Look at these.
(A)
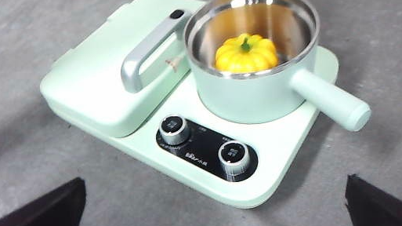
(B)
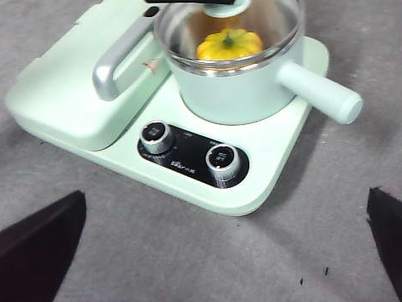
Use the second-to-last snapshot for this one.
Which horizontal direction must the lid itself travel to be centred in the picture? right
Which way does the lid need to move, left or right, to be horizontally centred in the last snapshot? left
